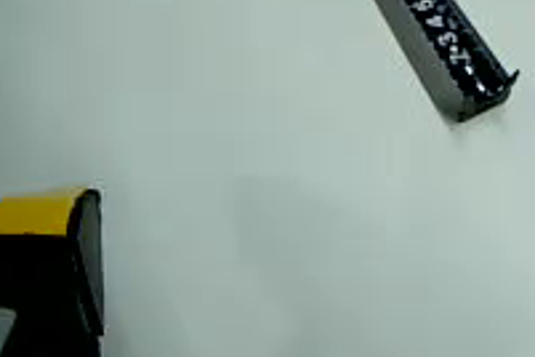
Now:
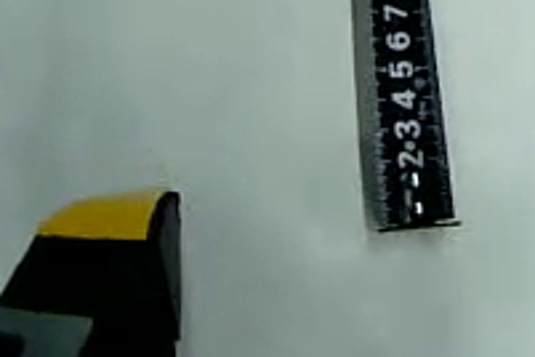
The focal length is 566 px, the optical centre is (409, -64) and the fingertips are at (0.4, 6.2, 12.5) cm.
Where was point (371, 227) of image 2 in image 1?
[447, 128]
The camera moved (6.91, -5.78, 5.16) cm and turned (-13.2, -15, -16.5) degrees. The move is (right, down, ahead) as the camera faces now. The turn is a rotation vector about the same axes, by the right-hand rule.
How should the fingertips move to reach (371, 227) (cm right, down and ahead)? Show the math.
In image 1: (447, 128)
Lens distortion: too large to triangulate
Depth by eye ≈ 16.6 cm
Right of the camera ≈ -1.2 cm
Down from the camera ≈ 9.4 cm
Offset = (right, down, depth) - fingertips = (-1.2, 9.4, 16.6) - (0.4, 6.2, 12.5) = (-1.6, 3.2, 4.1) cm
Between the fingers? no
